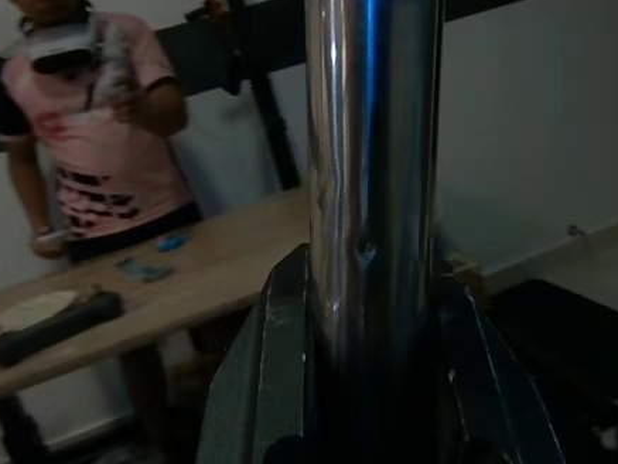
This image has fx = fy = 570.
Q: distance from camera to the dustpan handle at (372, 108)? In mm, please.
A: Close to 67 millimeters.
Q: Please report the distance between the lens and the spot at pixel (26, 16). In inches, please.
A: It's 46.4 inches away.
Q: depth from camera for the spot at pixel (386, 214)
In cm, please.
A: Estimated at 6.9 centimeters.
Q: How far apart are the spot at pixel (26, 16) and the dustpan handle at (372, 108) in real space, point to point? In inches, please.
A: I'd say 53.1 inches.
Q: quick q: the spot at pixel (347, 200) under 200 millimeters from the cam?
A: Yes
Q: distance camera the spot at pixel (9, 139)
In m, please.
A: 1.296 meters or so.
